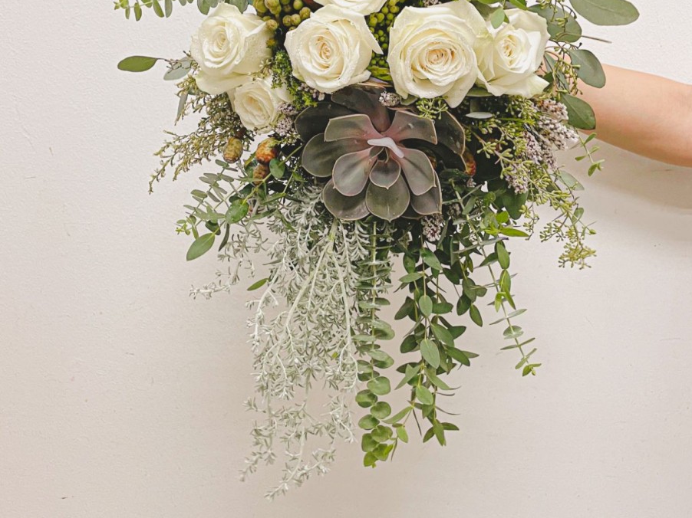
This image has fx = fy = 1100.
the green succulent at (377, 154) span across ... 126mm
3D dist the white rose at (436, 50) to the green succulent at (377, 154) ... 101mm
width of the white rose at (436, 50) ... 83mm
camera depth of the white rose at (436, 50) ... 837mm
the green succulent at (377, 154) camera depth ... 881mm
